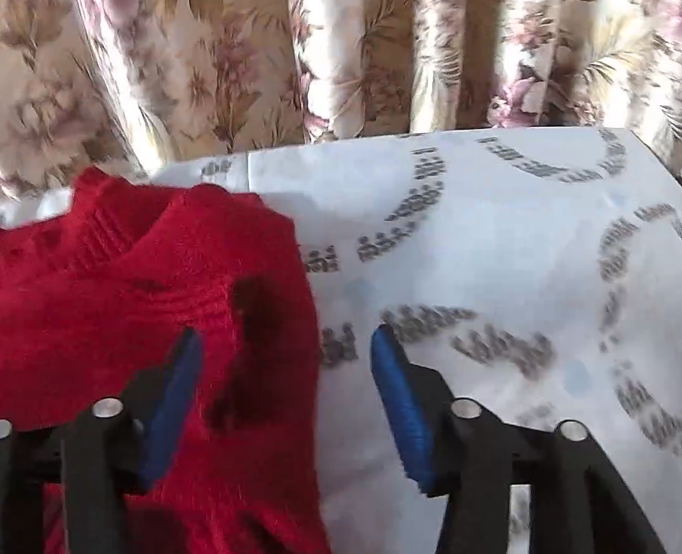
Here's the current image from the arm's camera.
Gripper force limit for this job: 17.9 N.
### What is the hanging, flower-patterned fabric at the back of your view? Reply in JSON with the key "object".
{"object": "curtain"}

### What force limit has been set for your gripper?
17.9 N

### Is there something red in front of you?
Yes, there is something red in view.

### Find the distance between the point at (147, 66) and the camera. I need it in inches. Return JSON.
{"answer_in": 11}

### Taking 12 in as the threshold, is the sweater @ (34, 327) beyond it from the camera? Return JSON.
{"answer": false}

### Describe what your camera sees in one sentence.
My gripper's blue-tipped fingers are over a red knitted garment lying on a white surface with dark curved patterns, with floral curtains behind it.

